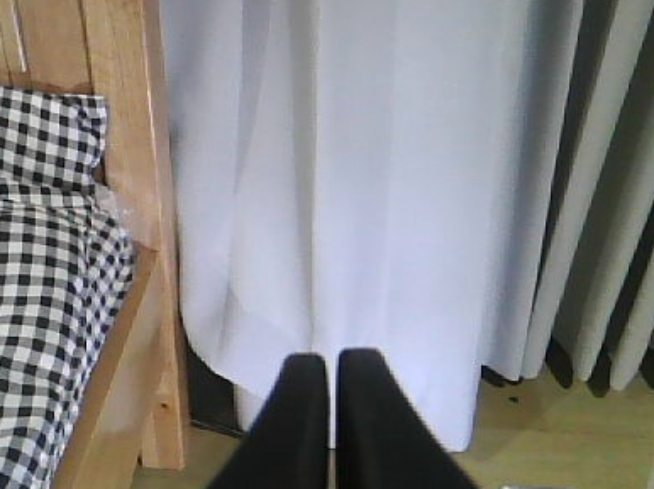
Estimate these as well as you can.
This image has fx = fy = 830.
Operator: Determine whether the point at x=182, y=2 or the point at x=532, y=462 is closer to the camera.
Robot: The point at x=182, y=2 is closer to the camera.
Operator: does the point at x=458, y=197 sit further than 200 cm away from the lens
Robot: No.
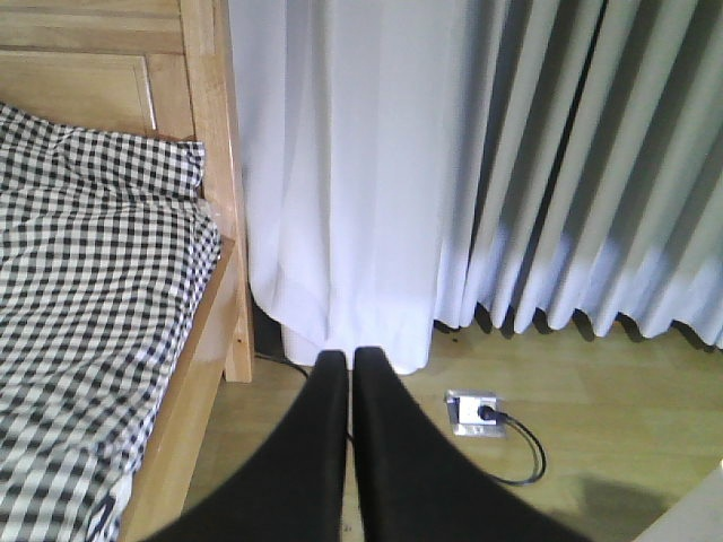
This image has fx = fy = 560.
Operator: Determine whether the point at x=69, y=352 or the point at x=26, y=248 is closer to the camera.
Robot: The point at x=69, y=352 is closer to the camera.
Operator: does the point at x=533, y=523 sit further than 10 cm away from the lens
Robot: No.
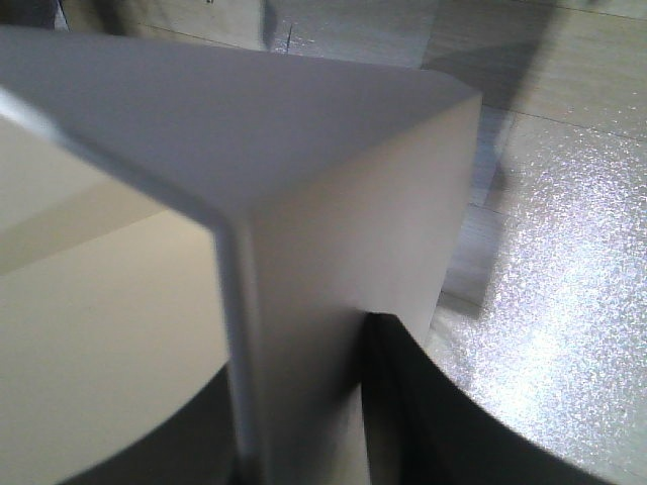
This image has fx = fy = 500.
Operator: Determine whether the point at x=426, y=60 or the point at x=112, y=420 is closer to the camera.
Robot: The point at x=112, y=420 is closer to the camera.
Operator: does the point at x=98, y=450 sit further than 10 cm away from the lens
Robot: Yes.
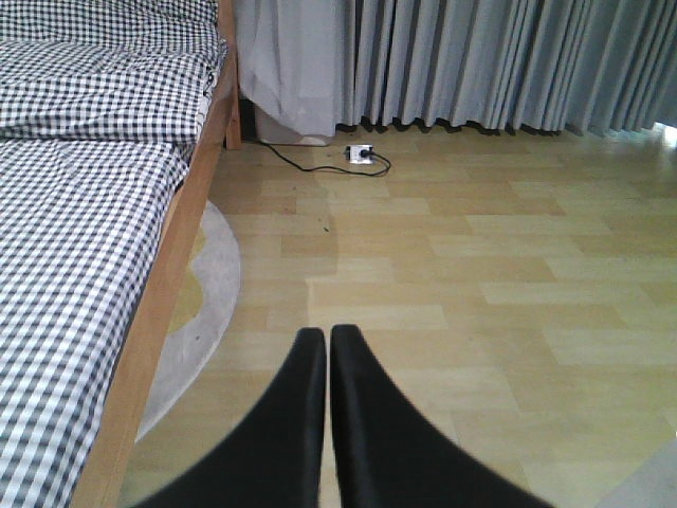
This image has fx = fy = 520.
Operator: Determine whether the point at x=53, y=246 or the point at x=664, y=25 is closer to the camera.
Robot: The point at x=53, y=246 is closer to the camera.
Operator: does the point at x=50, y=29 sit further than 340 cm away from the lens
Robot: No.
